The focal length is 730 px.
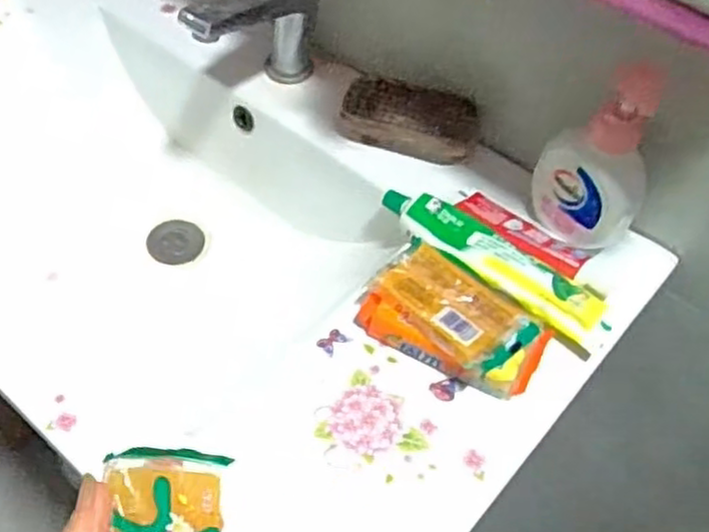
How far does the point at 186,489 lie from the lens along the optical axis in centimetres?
33.2

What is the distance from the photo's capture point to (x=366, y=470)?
0.486 m

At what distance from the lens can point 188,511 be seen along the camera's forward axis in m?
0.328

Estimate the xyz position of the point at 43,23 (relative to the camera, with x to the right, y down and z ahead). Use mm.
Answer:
(-335, -261, 761)

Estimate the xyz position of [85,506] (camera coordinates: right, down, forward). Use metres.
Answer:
(-0.117, 0.105, 0.301)

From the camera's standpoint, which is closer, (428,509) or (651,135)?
(428,509)

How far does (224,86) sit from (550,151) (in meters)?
0.317

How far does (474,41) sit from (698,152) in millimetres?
197

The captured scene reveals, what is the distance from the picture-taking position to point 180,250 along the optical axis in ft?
2.463

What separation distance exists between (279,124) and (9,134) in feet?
0.913

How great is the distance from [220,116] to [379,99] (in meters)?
0.173

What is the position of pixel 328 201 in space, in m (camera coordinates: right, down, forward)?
(-0.027, -0.062, 0.723)

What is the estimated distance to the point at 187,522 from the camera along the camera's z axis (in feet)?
1.069

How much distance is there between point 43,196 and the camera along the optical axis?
719 millimetres

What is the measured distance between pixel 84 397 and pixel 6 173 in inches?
12.70

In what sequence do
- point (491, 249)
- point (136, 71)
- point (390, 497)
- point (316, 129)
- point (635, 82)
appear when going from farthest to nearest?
point (136, 71) → point (316, 129) → point (491, 249) → point (635, 82) → point (390, 497)

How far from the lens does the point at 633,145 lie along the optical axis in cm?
56.2

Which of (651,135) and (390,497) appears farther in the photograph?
(651,135)

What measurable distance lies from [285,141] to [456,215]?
0.666 ft

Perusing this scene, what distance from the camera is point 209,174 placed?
2.649 feet

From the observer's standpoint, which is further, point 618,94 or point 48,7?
point 48,7

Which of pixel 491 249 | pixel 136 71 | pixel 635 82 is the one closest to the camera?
pixel 635 82

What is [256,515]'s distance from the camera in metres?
0.457
